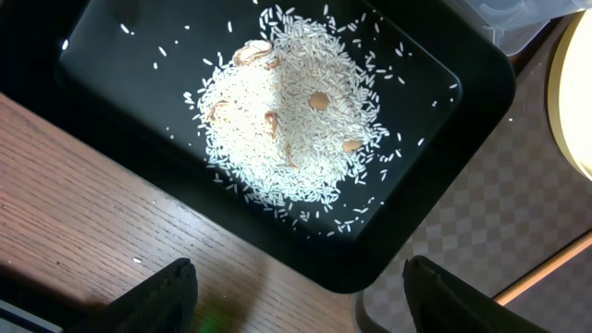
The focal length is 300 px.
I need to know which of the surface at 479,166 and the black tray near 110,55 is farther from the camera. Tell me briefly.
The surface at 479,166, by depth.
i need the depth for the surface at 320,276
(Unit: millimeters) No need to be exact. Tell me briefly.
211 mm from the camera.
Estimate the distance from the camera to the wooden table near 75,203. (Unit: millimeters) No need to be exact. Tell me briefly.
Roughly 221 mm.
